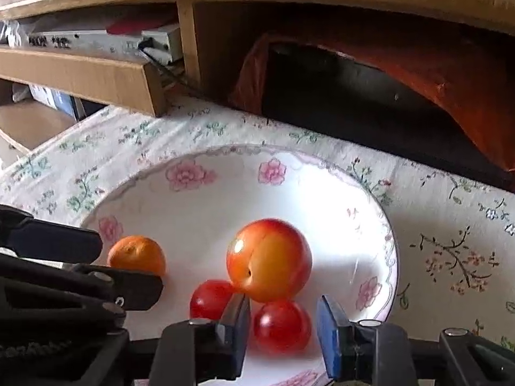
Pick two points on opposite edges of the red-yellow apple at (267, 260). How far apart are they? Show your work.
Actual span ~ 4.4 cm
Opposite edges: (226, 266), (310, 254)
Span in pixels = sqrt((310 - 226)**2 + (266 - 254)**2) = 85 px
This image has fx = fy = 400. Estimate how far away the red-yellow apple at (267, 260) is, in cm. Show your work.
Depth = focal length * actual span / span in pixels = 400 * 4.4 / 85 = 20.7 cm
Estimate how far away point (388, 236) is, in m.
0.204
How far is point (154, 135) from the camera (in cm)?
35.1
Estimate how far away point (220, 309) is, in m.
0.180
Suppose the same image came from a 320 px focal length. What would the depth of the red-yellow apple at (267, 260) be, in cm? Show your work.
Depth = focal length * actual span / span in pixels = 320 * 4.4 / 85 = 16.6 cm
